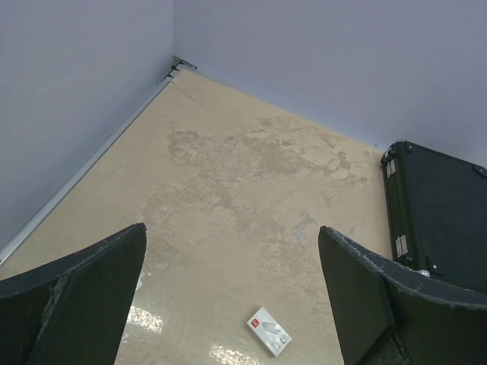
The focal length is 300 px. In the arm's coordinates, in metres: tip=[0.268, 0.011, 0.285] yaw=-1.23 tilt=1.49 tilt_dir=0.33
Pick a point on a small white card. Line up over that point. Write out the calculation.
Small white card: at (266, 327)
Spot straight below the gripper: (192, 336)
Gap right in the image ≈ 0.090 m
Gap up in the image ≈ 0.011 m
Image right, in the arm's axes = (cos(yaw), sin(yaw)) = (cos(-1.23), sin(-1.23)) = (0.334, -0.942)
Image up, in the arm's axes = (-sin(yaw), cos(yaw)) = (0.942, 0.334)
Move = gap right * image right + gap up * image up = 0.090 * (0.334, -0.942) + 0.011 * (0.942, 0.334) = (0.040, -0.081) m
Target = tip + move = (0.268, 0.011) + (0.040, -0.081) = (0.308, -0.070) m
Distance to move = sqrt(0.040^2 + (-0.081)^2) = 0.090 m
Already lined up (within 0.02 m)? 0.090 >= 0.02, so no
